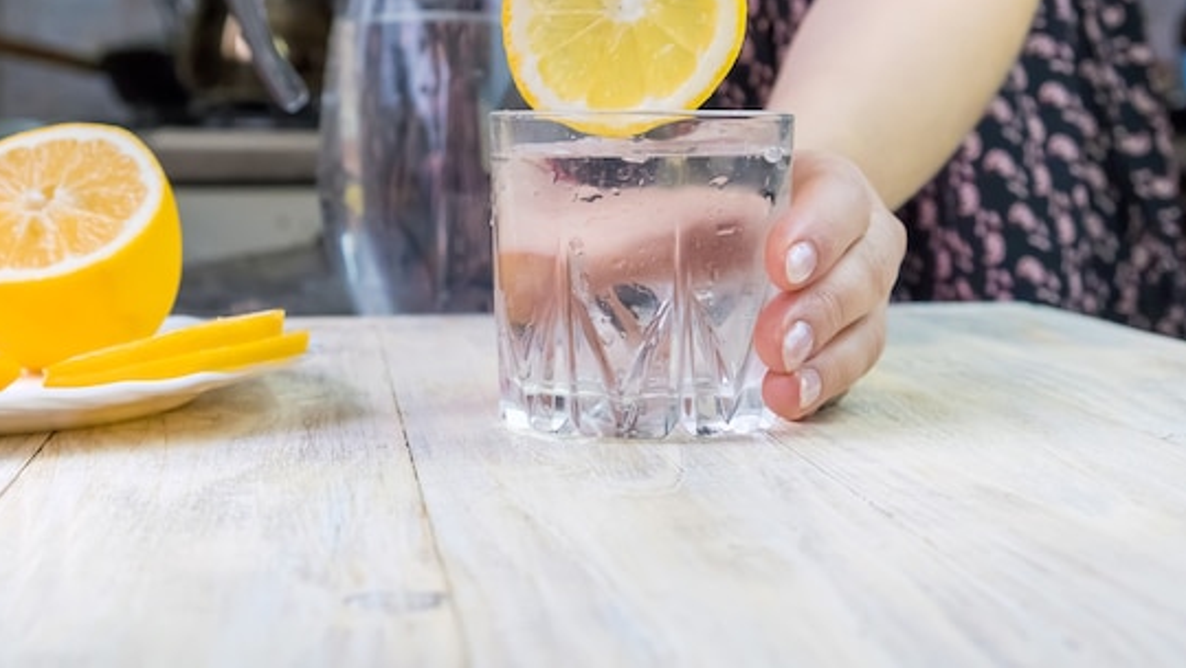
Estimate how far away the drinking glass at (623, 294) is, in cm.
60.6
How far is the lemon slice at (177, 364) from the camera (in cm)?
62.1
